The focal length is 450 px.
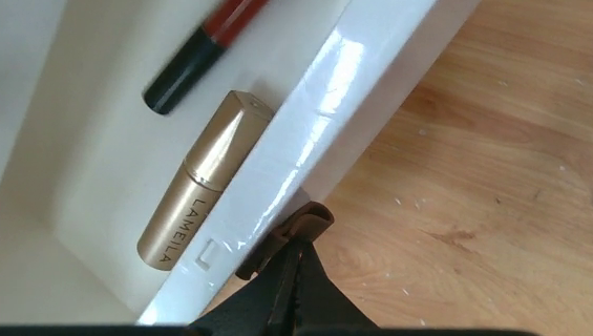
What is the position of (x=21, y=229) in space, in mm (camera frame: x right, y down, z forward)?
(-132, 30, 219)

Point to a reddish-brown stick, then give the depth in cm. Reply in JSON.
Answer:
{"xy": [237, 6], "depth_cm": 16.7}

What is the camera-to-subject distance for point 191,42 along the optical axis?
0.178 m

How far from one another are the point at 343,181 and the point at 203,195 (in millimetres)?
112

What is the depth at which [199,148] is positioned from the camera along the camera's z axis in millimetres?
159

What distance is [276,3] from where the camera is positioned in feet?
0.550

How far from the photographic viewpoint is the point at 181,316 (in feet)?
0.419

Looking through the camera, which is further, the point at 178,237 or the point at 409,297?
the point at 409,297

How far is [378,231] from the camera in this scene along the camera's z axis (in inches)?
10.06

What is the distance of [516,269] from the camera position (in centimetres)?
22.9

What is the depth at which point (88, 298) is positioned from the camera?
214 mm

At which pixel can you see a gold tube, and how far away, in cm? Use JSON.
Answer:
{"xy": [195, 180], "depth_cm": 16.2}

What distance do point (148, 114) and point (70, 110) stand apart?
0.039 metres

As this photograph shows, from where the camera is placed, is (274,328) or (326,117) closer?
(274,328)

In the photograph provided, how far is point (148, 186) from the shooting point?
0.679 ft

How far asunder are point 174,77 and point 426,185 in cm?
13.8

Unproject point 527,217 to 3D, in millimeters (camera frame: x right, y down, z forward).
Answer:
(117, 25, 222)

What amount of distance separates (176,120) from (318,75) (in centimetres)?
10.7

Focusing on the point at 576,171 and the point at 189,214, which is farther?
the point at 576,171
